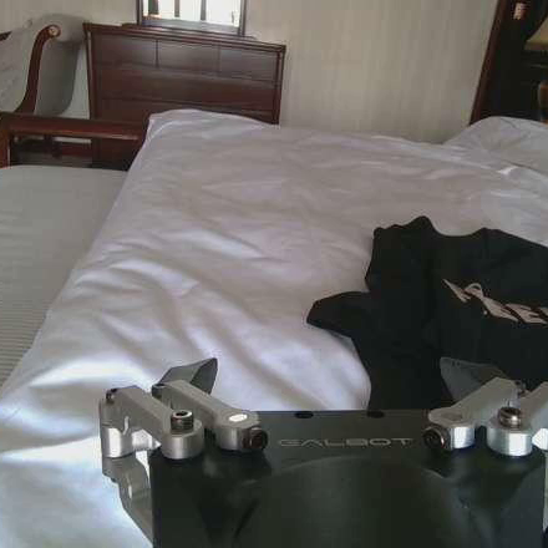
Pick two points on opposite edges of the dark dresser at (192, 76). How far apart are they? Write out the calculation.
Real span: about 114.1 cm
Edge pixels: (87, 71), (280, 81)
Span in pixels = sqrt((280 - 87)^2 + (81 - 71)^2) = 193 px
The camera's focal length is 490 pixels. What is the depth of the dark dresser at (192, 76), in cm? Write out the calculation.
Depth = focal length * real span / span in pixels = 490 * 114.1 / 193 = 289.7 cm
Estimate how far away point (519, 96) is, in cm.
357.8
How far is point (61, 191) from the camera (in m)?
1.32
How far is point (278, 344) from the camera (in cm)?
45.5
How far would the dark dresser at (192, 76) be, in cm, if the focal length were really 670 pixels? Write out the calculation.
Depth = focal length * real span / span in pixels = 670 * 114.1 / 193 = 396.1 cm
